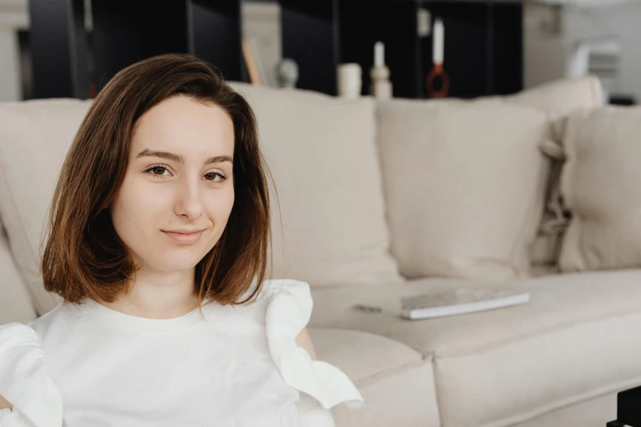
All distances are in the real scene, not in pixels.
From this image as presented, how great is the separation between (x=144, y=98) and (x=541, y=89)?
1679 millimetres

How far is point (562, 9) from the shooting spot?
508 cm

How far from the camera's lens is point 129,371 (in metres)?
0.95

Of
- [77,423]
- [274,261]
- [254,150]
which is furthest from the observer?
[274,261]

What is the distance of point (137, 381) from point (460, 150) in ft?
4.20

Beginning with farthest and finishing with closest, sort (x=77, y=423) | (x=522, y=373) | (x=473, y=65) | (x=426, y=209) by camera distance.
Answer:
(x=473, y=65), (x=426, y=209), (x=522, y=373), (x=77, y=423)

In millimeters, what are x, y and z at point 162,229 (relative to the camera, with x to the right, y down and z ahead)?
(-198, 20, 945)

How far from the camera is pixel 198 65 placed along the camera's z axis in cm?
103

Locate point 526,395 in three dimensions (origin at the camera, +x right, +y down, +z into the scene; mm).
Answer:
(381, 336, 1390)

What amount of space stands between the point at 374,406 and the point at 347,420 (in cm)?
6

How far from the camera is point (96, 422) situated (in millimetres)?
905

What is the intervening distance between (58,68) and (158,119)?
161 cm

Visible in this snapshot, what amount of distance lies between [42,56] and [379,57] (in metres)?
1.54

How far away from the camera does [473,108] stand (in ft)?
6.84

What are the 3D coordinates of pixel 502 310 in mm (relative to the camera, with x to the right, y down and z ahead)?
(367, 196, 1519)

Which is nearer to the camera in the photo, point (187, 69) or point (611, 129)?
point (187, 69)

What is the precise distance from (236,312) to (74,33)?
1.69 meters

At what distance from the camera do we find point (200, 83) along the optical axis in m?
1.01

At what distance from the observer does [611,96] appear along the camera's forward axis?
5125 mm

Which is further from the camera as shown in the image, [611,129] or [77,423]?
[611,129]

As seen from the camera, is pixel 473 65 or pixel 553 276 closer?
pixel 553 276

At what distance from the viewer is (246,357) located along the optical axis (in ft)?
3.40

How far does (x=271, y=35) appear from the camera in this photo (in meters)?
4.09
